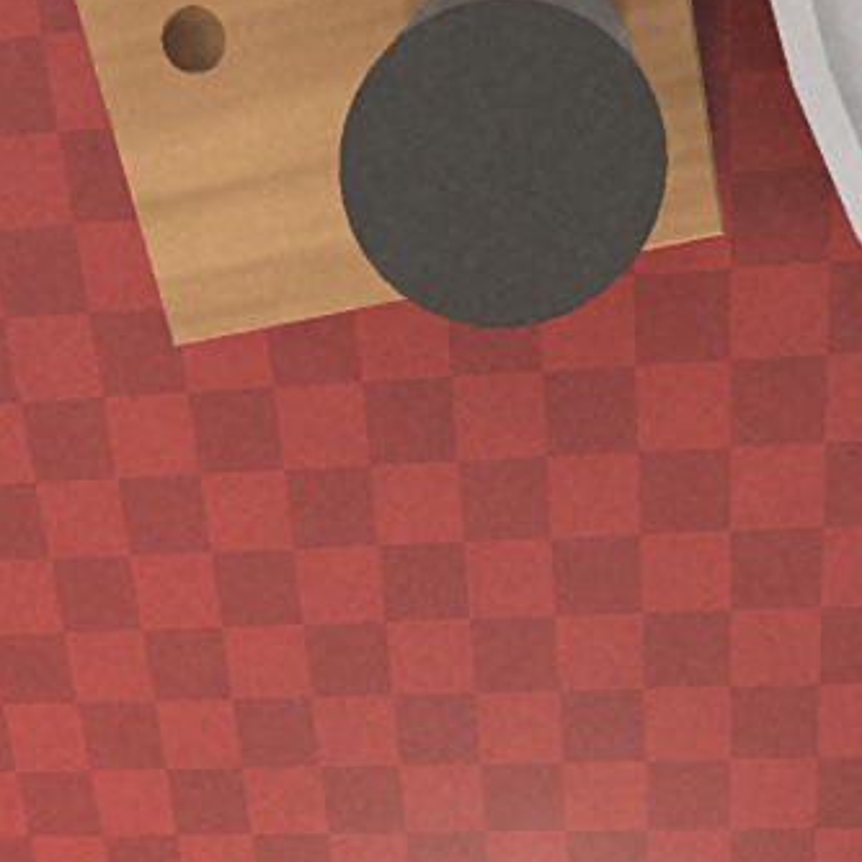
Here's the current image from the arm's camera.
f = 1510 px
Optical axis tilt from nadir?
about 20°
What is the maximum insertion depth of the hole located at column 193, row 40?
about 0.3 centimetres
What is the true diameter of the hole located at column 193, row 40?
about 0.8 centimetres
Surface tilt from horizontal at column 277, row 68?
about 0°
